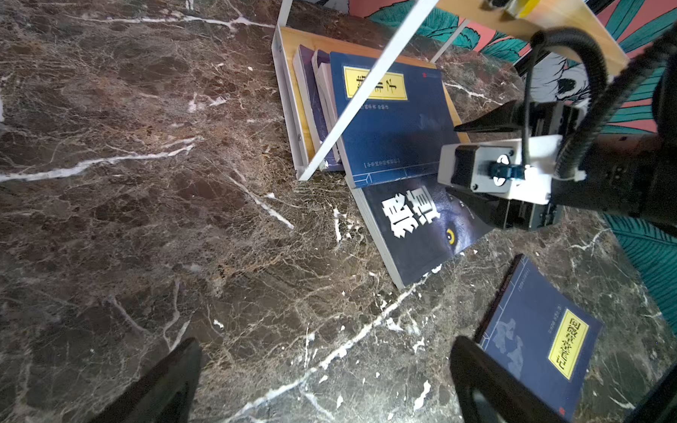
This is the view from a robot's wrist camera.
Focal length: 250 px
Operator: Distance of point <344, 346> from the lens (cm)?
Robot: about 25.3 centimeters
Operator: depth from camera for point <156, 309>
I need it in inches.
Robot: about 7.8 inches
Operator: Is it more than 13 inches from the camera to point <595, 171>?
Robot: nope
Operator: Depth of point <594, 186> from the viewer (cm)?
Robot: about 20.0 centimeters
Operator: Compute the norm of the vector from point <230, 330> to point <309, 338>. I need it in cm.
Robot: about 7.2 centimeters
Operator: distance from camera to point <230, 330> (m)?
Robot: about 0.216 meters
